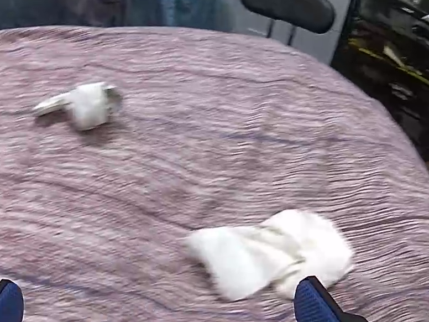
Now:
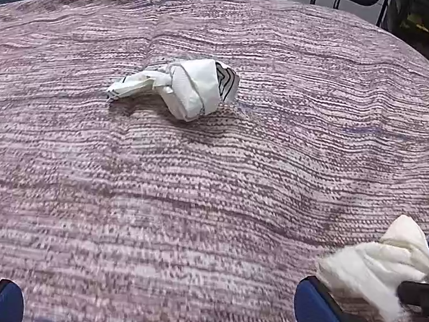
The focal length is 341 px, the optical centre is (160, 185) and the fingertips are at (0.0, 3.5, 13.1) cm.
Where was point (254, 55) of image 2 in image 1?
[159, 78]
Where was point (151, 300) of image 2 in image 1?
[32, 246]
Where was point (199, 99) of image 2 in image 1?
[90, 113]
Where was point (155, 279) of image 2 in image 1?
[37, 234]
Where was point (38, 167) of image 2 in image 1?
out of view
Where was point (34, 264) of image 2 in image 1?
out of view
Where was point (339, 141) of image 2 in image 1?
[219, 146]
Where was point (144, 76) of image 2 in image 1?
[60, 97]
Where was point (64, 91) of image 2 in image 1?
[6, 109]
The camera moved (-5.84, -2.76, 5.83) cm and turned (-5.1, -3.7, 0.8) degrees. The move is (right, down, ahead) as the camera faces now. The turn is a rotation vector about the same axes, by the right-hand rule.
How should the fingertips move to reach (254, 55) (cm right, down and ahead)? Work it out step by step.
Same point in image 1: (159, 78)
Lens distortion: too large to triangulate
Depth by eye ≈ 25.7 cm
Right of the camera ≈ 7.7 cm
Down from the camera ≈ -10.7 cm
Offset = (right, down, depth) − fingertips = (7.7, -10.7, 25.7) − (0.0, 3.5, 13.1) = (7.7, -14.2, 12.6) cm
Between the fingers? no
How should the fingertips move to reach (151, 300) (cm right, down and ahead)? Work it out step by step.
Same point in image 1: (32, 246)
Lens distortion: too large to triangulate
Depth by eye ≈ 13.7 cm
Right of the camera ≈ -0.4 cm
Down from the camera ≈ 4.8 cm
Offset = (right, down, depth) − fingertips = (-0.4, 4.8, 13.7) − (0.0, 3.5, 13.1) = (-0.4, 1.3, 0.6) cm
Between the fingers? maybe
